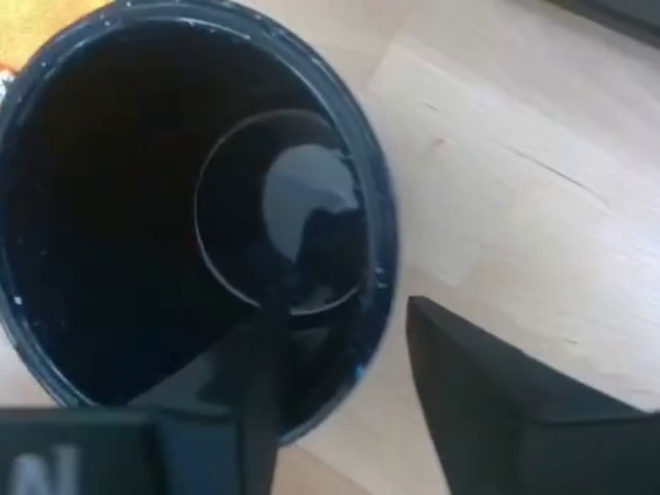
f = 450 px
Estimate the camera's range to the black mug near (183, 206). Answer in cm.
16.0cm
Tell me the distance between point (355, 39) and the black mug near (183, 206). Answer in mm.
93mm
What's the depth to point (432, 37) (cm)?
16.9cm
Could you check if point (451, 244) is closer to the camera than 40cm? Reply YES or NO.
YES
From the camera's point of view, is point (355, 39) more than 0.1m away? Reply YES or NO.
YES
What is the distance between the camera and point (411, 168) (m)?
0.175m
